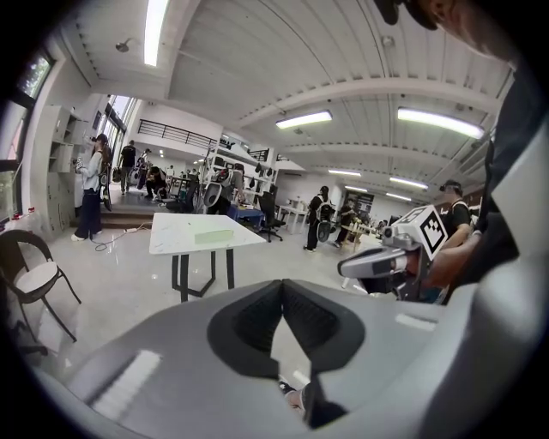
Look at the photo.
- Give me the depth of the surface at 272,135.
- 367.5 centimeters
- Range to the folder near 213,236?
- 69.7 centimeters
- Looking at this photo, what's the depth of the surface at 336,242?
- 355.7 centimeters
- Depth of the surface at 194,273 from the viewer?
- 134.4 centimeters
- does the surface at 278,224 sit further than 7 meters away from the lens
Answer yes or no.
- No
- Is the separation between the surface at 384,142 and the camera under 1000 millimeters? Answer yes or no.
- No
